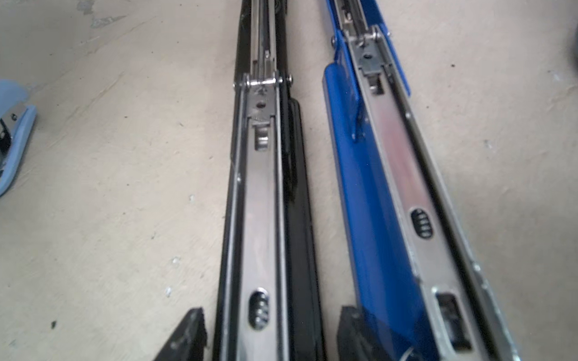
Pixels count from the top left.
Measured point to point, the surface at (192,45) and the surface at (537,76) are 187mm apart.
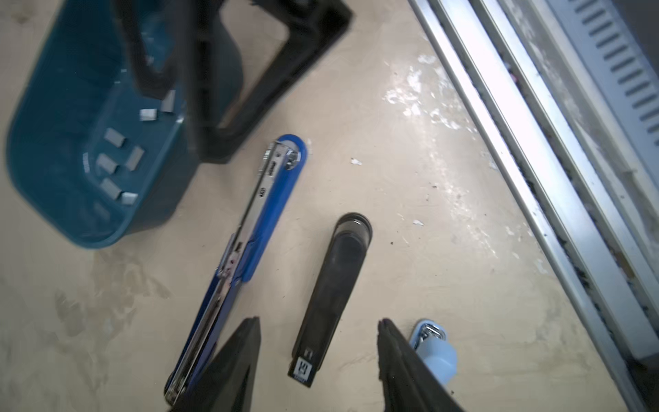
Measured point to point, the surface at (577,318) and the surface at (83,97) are 527mm apart.
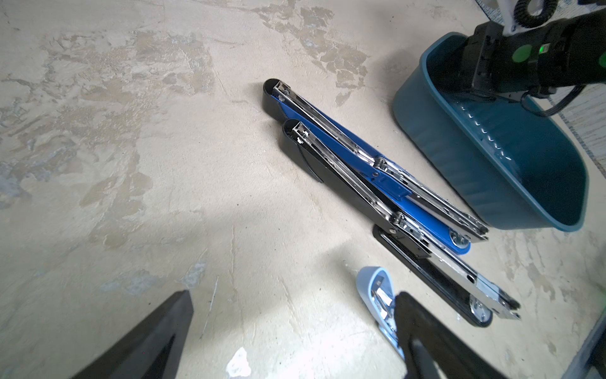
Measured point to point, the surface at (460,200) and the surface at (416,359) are 269mm apart.
